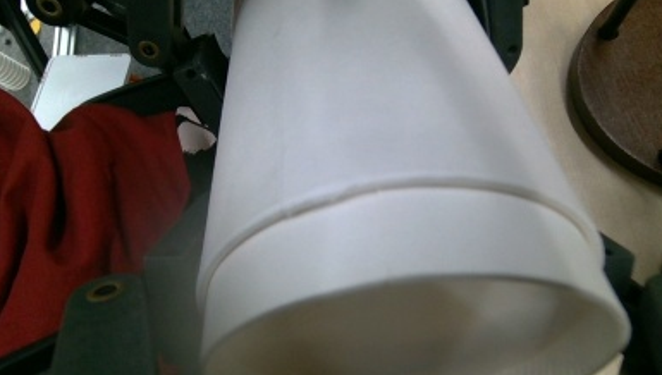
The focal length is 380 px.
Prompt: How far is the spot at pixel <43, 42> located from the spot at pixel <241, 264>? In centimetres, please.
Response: Looks like 156.1 cm.

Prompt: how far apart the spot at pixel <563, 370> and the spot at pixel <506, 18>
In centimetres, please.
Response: I get 8.9 cm.

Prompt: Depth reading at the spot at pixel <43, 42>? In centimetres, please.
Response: About 121.5 cm.

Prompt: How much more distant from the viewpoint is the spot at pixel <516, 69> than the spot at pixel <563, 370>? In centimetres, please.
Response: My estimate is 11.8 cm.

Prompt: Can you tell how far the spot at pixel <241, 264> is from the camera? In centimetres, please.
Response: Around 5.3 cm.

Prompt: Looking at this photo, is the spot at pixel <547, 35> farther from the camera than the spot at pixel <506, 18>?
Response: Yes

